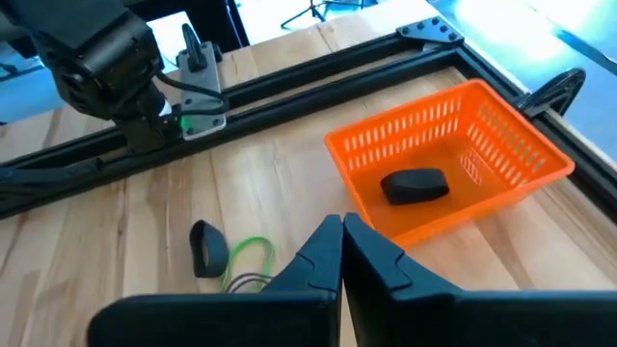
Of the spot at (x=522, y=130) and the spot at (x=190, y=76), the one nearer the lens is the spot at (x=522, y=130).
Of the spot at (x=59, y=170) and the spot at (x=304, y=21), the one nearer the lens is the spot at (x=59, y=170).
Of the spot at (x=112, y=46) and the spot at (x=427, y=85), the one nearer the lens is the spot at (x=112, y=46).
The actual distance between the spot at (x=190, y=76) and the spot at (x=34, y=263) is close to 27cm.
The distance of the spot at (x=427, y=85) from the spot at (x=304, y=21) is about 186cm.
